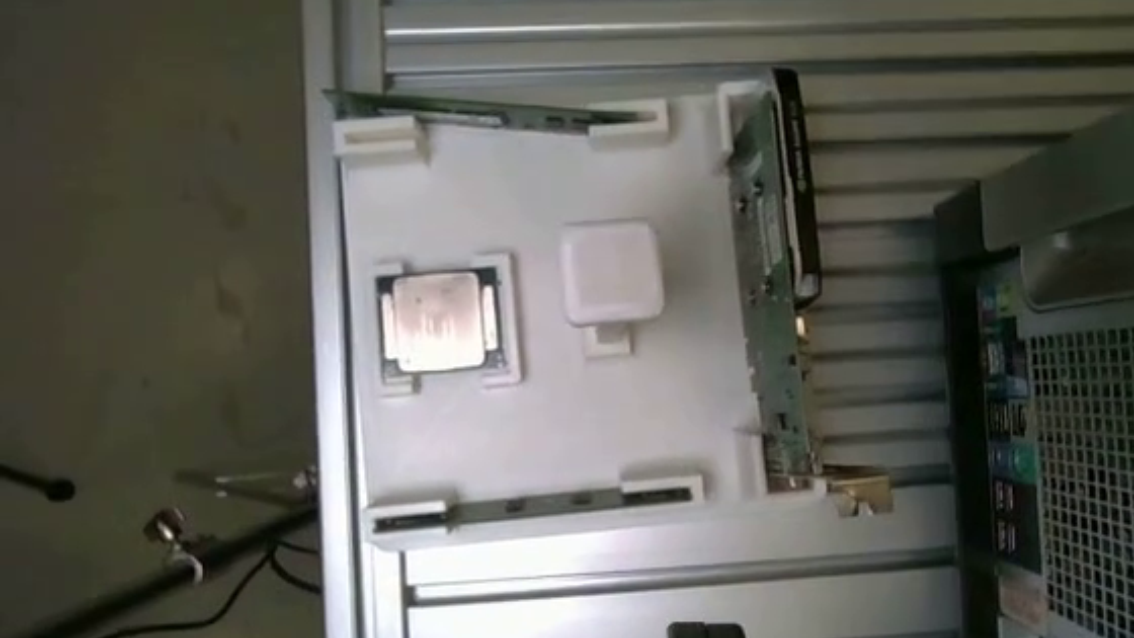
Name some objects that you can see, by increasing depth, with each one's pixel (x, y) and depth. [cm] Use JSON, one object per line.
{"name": "white square box", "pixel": [612, 272], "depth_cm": 22.3}
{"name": "computer processor chip", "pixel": [440, 321], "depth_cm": 34.9}

